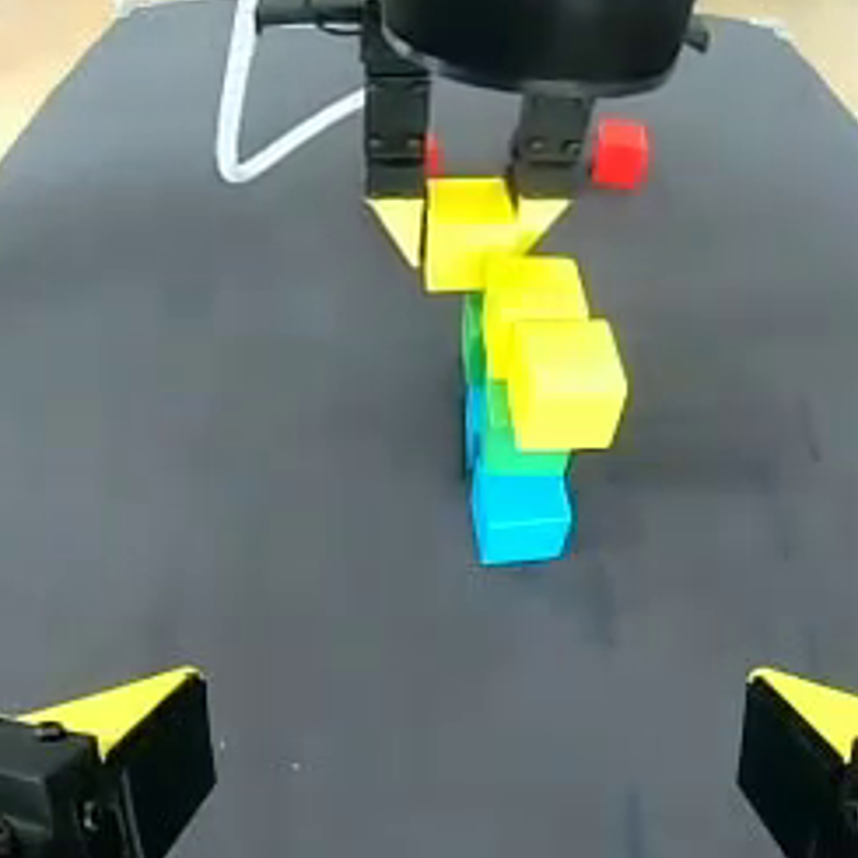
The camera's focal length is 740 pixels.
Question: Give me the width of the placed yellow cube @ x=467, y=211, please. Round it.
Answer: Approx. 4 cm.

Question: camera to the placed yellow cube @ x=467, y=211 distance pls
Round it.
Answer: Approx. 25 cm.

